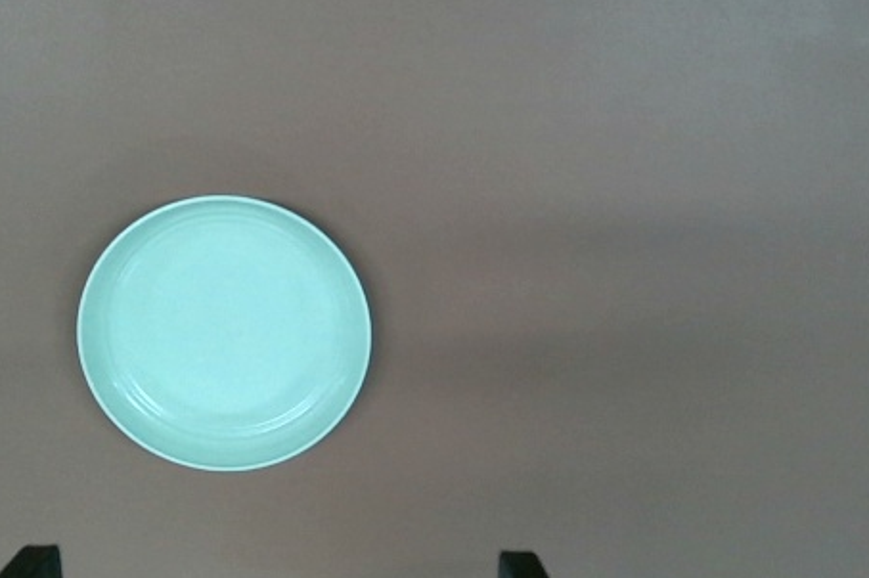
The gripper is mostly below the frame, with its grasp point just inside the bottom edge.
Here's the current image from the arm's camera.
Operator: Distance from the end of the fingers to the blue plate at pixel <222, 324>, please.
Robot: Around 366 mm to the blue plate at pixel <222, 324>.
